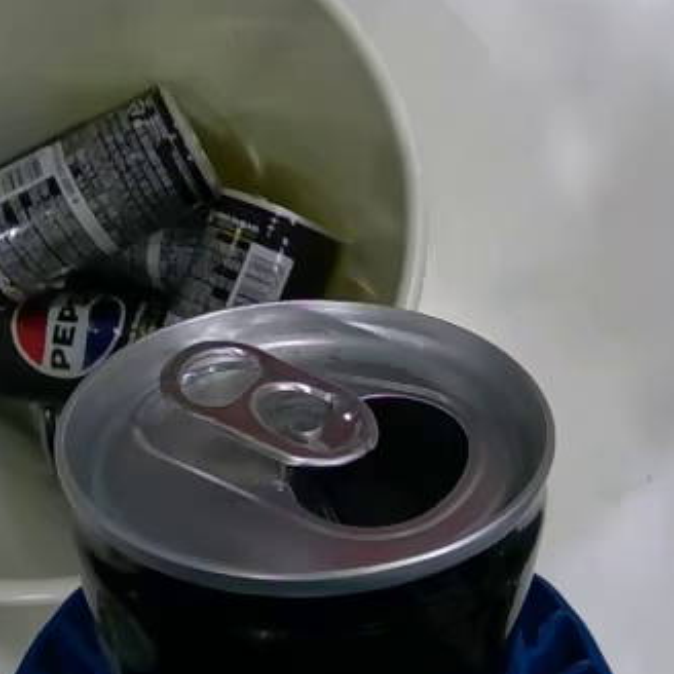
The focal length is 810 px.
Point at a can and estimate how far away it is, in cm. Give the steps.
Location: (25, 225)
Endpoints: (43, 143), (99, 255)
Size in pixels = sqrt((99 - 43)^2 + (255 - 143)^2) = 125 px
True size: about 4.8 cm
Depth = focal length * true size / size in pixels = 810 * 4.8 / 125 = 31.1 cm
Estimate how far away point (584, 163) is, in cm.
47.6
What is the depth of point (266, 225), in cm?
28.8
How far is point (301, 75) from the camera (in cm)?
27.4
